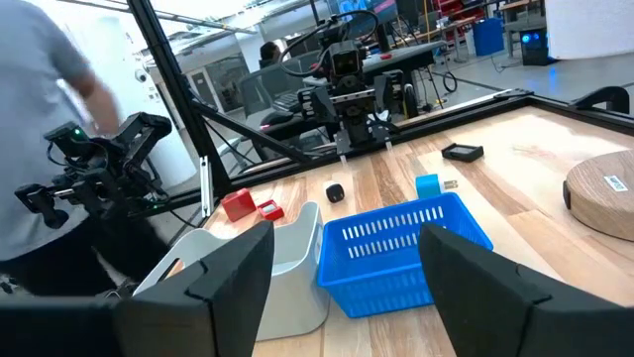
<question>Quick one: depth of pixel (x=526, y=179)? Answer in millimetres.</question>
<answer>437</answer>
<question>Compare the depth of pixel (x=496, y=211) and pixel (x=132, y=54); which is closer to the camera?</question>
<answer>pixel (x=496, y=211)</answer>
<question>Could you estimate how far pixel (x=333, y=210) is from the camera? Answer in millimetres.</question>
<answer>544</answer>
<question>Pixel (x=617, y=89) and pixel (x=580, y=161): which of them is farther from the lens?</question>
<answer>pixel (x=617, y=89)</answer>
<question>Tell me the distance from the viewpoint to pixel (x=287, y=192). Answer in millimetres.</question>
<answer>684</answer>
